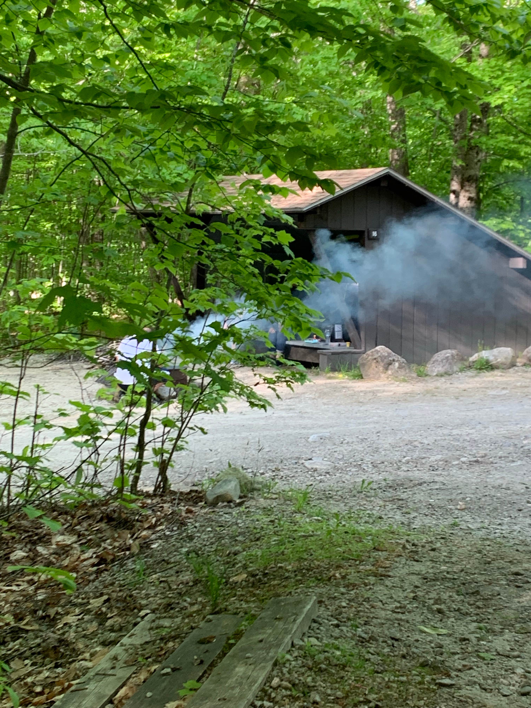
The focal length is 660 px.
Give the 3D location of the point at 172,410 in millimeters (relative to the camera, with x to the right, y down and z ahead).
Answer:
(-1567, 962, 11125)

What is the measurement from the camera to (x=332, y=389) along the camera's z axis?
1299cm

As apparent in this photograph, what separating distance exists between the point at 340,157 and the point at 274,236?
727 inches

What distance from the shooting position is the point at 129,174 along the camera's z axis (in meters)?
4.60

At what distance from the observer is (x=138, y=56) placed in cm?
433

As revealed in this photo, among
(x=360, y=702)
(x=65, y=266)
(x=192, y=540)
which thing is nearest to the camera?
(x=360, y=702)

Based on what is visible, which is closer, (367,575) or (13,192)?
(367,575)

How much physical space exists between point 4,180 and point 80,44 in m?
1.41

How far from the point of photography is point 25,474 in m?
4.65

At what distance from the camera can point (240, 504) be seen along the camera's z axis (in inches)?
225

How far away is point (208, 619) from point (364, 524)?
6.40 feet

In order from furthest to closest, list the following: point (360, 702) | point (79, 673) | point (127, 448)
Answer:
point (127, 448), point (79, 673), point (360, 702)

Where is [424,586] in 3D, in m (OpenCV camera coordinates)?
(0.86, 1.26, 3.56)

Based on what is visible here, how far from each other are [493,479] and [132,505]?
12.1ft

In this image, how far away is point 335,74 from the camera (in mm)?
17891

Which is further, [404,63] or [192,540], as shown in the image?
[192,540]

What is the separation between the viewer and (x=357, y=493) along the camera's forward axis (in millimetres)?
5965

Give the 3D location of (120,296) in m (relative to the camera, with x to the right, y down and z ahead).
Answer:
(-0.79, -0.31, 3.59)

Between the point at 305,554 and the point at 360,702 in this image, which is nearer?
the point at 360,702

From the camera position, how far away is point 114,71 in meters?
5.08

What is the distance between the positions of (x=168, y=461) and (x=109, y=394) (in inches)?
33.3

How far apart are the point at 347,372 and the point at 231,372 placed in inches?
401

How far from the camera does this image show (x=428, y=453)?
25.0 feet
